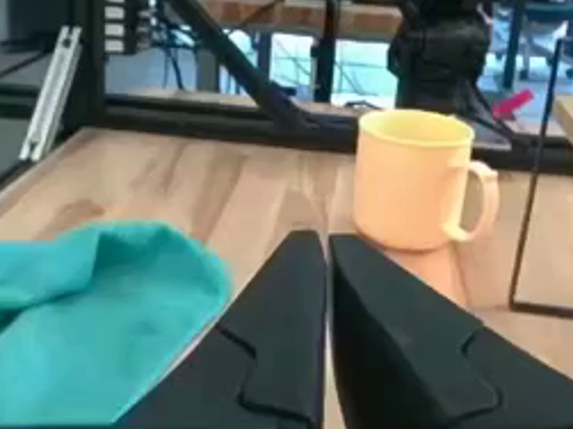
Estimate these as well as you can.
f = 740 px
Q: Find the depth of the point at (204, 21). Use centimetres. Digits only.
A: 72.7
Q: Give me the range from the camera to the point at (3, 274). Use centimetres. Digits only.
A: 43.3
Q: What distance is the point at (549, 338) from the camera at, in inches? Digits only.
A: 18.7
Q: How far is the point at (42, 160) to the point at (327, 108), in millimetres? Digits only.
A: 363
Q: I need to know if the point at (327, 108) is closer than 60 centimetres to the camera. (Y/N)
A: N
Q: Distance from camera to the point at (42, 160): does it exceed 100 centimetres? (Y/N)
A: N
